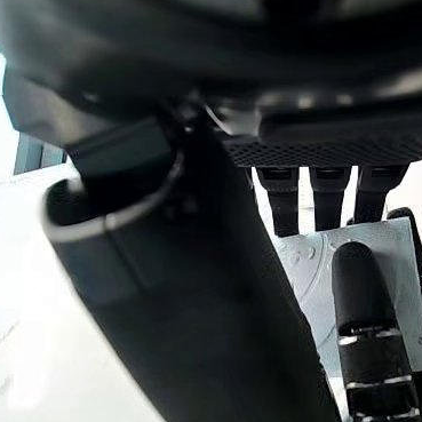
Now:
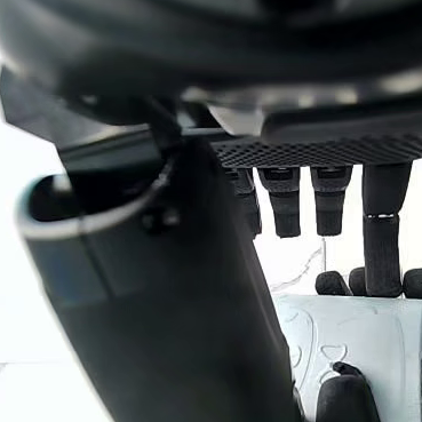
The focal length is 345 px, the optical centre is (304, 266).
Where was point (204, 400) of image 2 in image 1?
on the gripper
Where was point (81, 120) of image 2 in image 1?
on the gripper
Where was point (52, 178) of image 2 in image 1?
on the gripper
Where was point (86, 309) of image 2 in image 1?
on the gripper
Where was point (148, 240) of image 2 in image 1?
on the gripper
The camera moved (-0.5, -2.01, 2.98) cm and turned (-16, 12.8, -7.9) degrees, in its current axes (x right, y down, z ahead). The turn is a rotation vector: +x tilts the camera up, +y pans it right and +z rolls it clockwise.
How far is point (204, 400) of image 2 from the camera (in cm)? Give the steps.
Same point in image 1: it moves with the camera, so can't triangulate
Estimated depth ≈ 6.0 cm
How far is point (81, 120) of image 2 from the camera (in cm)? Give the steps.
Same point in image 1: it moves with the camera, so can't triangulate
Estimated depth ≈ 4.7 cm
